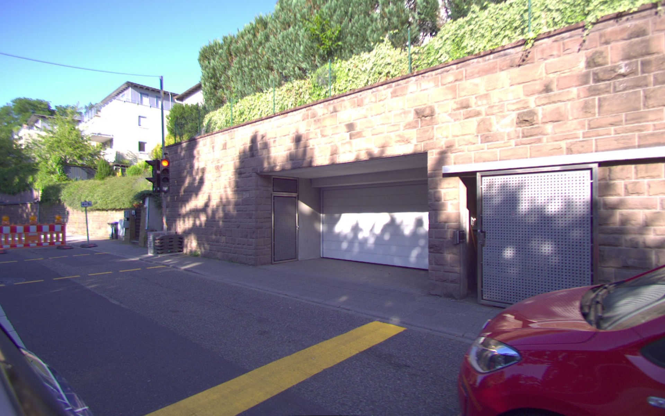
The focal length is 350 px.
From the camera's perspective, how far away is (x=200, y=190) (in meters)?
11.2

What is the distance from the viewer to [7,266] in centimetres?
973

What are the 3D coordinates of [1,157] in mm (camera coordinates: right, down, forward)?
(-41470, -6058, 43974)

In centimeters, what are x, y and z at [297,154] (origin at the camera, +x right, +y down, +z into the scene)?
(-71, -121, 820)

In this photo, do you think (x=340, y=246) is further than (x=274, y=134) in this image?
Yes

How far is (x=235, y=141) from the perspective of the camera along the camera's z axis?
9969mm

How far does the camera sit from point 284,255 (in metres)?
10.1

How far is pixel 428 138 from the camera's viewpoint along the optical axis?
6041mm

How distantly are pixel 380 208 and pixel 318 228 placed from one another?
2.39m

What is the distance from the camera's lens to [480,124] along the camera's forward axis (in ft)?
17.9

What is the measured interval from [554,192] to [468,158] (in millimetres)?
1299

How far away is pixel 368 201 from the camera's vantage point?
387 inches

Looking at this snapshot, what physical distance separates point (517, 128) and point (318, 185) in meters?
6.31

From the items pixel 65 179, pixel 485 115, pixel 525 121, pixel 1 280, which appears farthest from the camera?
pixel 65 179

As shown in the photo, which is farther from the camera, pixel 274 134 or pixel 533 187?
pixel 274 134

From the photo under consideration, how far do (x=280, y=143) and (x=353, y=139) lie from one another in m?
2.28

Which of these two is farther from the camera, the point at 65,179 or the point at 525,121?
the point at 65,179

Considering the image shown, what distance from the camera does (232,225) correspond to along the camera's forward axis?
394 inches

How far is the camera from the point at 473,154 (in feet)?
18.0

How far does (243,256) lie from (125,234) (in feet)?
30.5

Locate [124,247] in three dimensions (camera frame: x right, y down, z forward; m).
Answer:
(-8.55, 1.66, 14.55)

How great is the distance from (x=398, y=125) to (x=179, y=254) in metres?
8.83

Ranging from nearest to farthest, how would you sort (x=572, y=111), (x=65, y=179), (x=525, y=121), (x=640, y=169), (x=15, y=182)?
(x=640, y=169), (x=572, y=111), (x=525, y=121), (x=65, y=179), (x=15, y=182)
